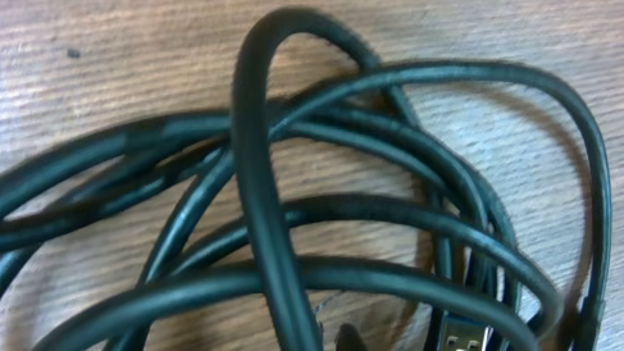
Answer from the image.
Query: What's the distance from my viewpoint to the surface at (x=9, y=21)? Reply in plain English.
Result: It's roughly 10.0 centimetres from the lens.
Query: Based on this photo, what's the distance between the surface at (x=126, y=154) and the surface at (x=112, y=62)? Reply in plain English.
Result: The distance is about 2.4 centimetres.
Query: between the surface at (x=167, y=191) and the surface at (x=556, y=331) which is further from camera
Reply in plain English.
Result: Farther: the surface at (x=556, y=331)
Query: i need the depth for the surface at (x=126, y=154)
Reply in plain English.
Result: The depth is 10.0 centimetres.
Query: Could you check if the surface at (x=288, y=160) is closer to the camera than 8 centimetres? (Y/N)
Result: N
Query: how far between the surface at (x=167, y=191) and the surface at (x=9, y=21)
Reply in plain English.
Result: Roughly 5.2 centimetres.
